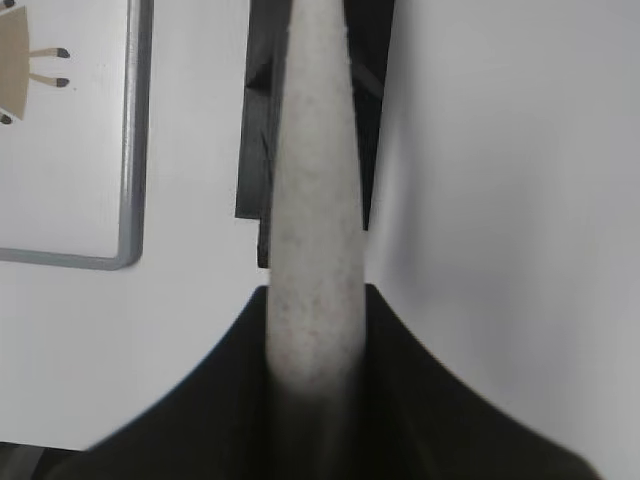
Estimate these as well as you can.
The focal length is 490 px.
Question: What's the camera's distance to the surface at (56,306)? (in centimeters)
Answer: 30.4 centimeters

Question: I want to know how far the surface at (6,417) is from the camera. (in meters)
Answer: 0.315 meters

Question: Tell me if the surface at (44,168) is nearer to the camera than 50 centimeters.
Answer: yep

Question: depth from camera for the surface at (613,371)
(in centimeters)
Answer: 30.9 centimeters

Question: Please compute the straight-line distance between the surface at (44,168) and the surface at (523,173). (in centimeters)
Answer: 27.9 centimeters

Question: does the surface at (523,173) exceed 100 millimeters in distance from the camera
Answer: yep

